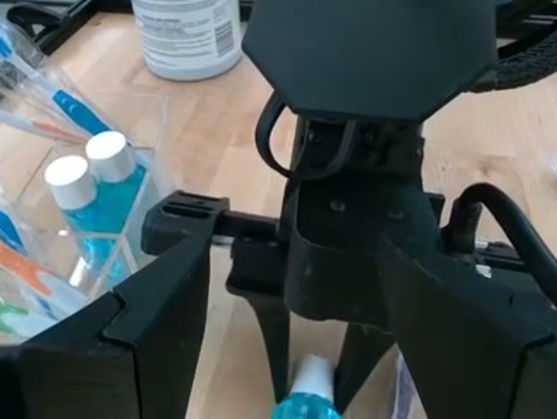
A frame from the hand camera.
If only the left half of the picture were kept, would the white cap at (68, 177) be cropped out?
No
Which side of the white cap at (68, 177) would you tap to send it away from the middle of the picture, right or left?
Right
